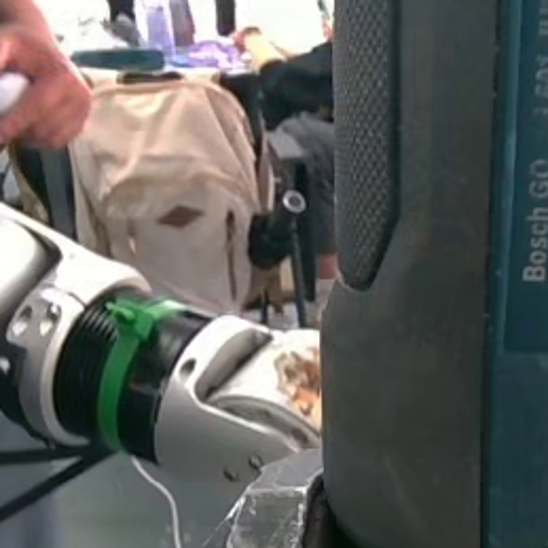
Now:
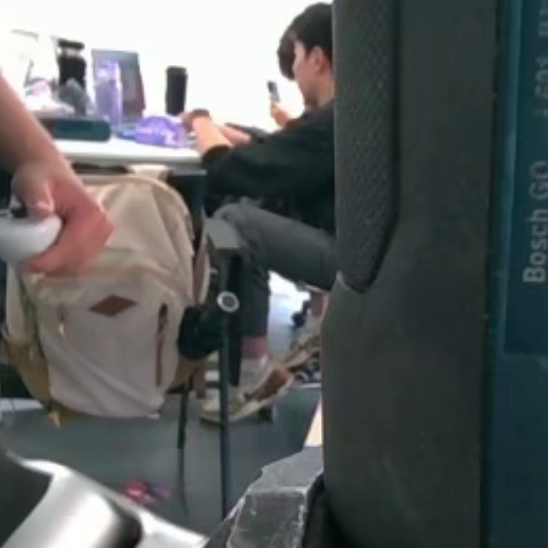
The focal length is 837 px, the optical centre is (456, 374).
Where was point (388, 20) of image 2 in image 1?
on the gripper
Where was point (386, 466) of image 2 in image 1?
on the gripper
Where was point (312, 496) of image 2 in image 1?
on the gripper
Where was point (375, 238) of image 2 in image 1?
on the gripper
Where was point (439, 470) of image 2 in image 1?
on the gripper
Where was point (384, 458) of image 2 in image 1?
on the gripper
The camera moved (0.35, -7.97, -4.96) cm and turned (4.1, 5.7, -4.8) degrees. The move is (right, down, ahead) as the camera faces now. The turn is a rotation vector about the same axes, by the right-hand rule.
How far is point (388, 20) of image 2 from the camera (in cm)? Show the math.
In image 1: it moves with the camera, so can't triangulate
Depth by eye ≈ 6.1 cm
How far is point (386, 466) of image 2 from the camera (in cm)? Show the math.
In image 1: it moves with the camera, so can't triangulate
Depth by eye ≈ 7.1 cm
